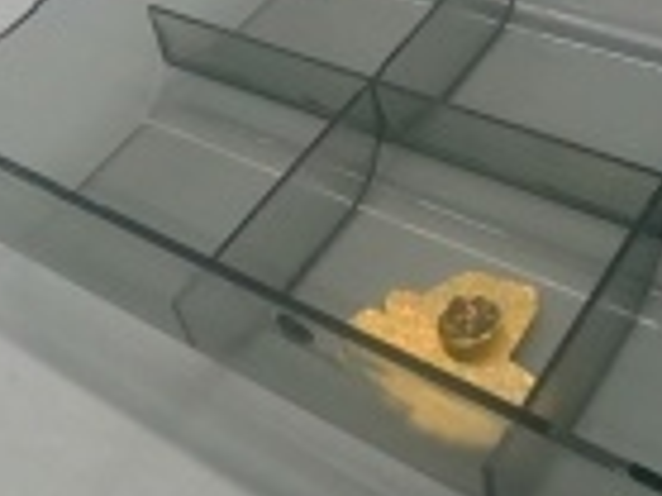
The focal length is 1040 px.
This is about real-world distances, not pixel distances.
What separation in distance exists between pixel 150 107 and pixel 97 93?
0.017m

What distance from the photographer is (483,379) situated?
0.595 feet

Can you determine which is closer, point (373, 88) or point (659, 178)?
point (659, 178)

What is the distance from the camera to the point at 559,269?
19.1cm

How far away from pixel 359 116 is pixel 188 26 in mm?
48

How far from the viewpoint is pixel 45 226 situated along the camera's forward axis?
0.180m

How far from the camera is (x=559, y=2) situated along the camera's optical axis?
0.239 m

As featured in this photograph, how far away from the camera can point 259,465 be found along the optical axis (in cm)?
18.0

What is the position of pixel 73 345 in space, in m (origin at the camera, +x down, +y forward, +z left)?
(0.019, 0.202, 0.051)

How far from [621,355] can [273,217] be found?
0.211 feet

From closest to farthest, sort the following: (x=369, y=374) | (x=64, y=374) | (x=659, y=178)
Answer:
1. (x=369, y=374)
2. (x=659, y=178)
3. (x=64, y=374)

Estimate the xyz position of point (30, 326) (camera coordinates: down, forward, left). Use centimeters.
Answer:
(1.6, 20.7, 6.1)

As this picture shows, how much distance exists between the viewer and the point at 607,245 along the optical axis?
192 mm

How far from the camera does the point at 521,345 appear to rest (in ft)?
0.606

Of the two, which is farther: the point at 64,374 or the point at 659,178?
the point at 64,374

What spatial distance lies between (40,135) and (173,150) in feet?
0.100

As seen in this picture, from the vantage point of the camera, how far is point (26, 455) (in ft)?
0.616

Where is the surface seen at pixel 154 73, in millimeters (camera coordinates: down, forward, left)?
(-40, 235, 41)

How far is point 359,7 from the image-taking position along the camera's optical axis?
252 mm

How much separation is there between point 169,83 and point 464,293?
9.0 cm

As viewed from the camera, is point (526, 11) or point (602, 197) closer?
point (602, 197)

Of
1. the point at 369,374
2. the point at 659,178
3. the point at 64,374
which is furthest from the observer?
the point at 64,374
